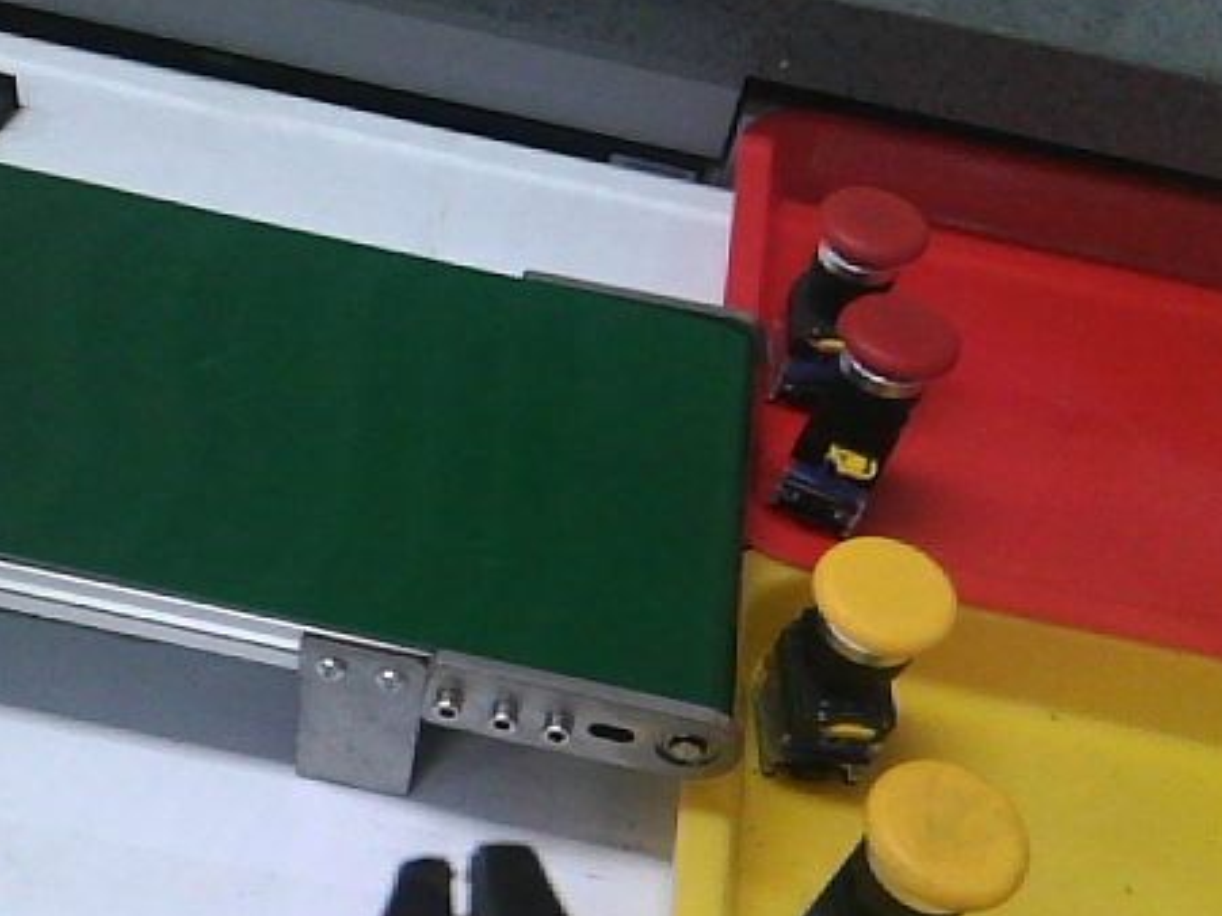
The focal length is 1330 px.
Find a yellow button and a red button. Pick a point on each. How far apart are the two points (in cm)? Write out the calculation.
Yellow button: at (944, 833), depth: about 30.5 cm
Red button: at (873, 229), depth: about 44.2 cm
Difference across the image: about 17.6 cm
Depth difference = 44.2 - 30.5 = 13.7 cm
Distance = sqrt(difference across the image^2 + depth difference^2) = sqrt(17.6^2 + 13.7^2) = 22.3 cm
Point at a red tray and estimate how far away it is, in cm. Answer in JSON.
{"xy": [1120, 462], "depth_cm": 49.4}
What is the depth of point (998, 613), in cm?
40.6
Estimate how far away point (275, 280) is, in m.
0.406
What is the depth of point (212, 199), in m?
0.539
